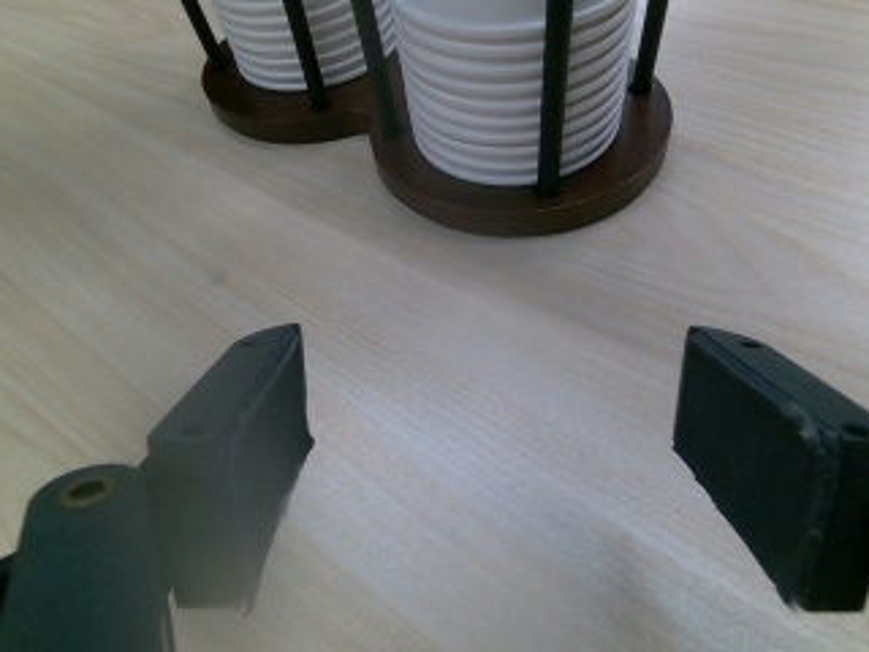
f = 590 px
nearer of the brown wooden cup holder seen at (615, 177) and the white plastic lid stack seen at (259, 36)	The brown wooden cup holder
